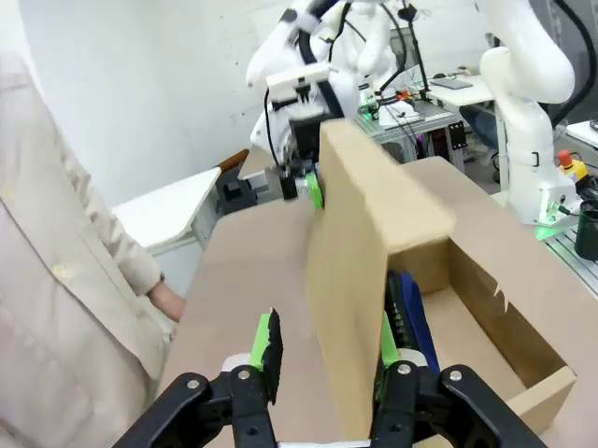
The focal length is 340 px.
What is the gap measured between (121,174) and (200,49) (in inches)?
63.30

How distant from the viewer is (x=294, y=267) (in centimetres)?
58.1

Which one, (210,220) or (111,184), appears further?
(210,220)

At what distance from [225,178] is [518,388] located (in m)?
2.962

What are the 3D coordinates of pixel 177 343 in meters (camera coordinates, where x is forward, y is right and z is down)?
(0.496, -0.193, 0.182)

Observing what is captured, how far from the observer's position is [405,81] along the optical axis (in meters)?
2.226

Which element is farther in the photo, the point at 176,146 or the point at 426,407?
the point at 176,146

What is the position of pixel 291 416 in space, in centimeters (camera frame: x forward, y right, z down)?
(33.6, -0.8, 20.7)

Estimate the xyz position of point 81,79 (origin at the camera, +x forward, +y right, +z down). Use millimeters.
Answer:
(1516, -1238, -851)

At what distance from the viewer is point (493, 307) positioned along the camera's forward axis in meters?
0.312

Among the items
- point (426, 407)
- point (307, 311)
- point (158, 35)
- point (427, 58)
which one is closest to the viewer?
point (426, 407)

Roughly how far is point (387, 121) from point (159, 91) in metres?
2.006

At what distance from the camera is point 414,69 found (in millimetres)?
2198

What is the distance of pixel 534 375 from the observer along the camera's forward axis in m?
0.246

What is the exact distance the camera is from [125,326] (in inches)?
16.61

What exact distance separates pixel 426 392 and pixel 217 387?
0.228ft

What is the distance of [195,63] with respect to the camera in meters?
2.757

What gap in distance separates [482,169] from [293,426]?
8.908 feet

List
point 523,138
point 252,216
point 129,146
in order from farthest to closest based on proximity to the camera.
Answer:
point 129,146
point 252,216
point 523,138

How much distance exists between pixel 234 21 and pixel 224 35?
0.493 ft

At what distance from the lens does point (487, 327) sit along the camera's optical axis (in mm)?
337

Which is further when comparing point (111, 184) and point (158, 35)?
point (158, 35)

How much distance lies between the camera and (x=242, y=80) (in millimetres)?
2898
